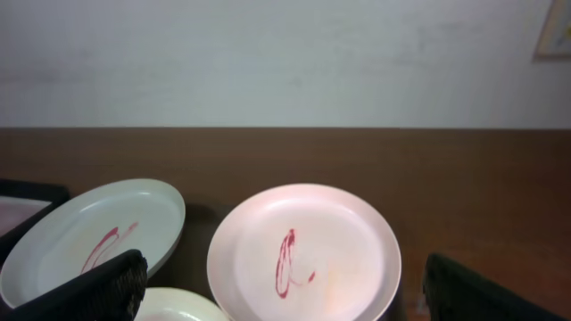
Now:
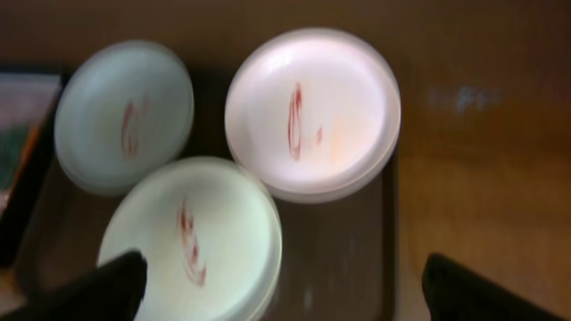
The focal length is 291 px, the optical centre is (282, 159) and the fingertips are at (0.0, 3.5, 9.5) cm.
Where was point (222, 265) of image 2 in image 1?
out of view
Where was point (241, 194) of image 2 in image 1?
out of view
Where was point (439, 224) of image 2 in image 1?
out of view
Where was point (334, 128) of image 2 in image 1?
[329, 273]
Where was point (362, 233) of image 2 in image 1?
out of view
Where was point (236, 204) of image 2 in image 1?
out of view
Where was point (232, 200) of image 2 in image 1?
out of view
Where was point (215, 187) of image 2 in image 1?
out of view
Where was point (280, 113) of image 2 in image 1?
[270, 255]
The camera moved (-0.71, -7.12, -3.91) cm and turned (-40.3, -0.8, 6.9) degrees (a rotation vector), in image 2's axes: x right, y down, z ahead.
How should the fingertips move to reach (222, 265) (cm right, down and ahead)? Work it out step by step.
In image 1: out of view, so can't triangulate
Depth ~ 29.8 cm
Right of the camera = (x - centre x) * depth / focal length = (222 - 282) * 29.8 / 291 = -6.1 cm
Down from the camera = (y - centre y) * depth / focal length = (265 - 159) * 29.8 / 291 = 10.9 cm
From the fingertips = (right, down, depth) - fingertips = (-6.1, 10.9, 29.8) - (0.0, 3.5, 9.5) = (-6.1, 7.4, 20.3) cm
Between the fingers? no
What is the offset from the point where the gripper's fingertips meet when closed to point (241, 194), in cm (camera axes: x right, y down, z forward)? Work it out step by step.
In image 1: out of view, so can't triangulate
Depth ~ 31.8 cm
Right of the camera = (x - centre x) * depth / focal length = (241 - 282) * 31.8 / 291 = -4.5 cm
Down from the camera = (y - centre y) * depth / focal length = (194 - 159) * 31.8 / 291 = 3.8 cm
From the fingertips = (right, down, depth) - fingertips = (-4.5, 3.8, 31.8) - (0.0, 3.5, 9.5) = (-4.5, 0.3, 22.3) cm
Between the fingers? no
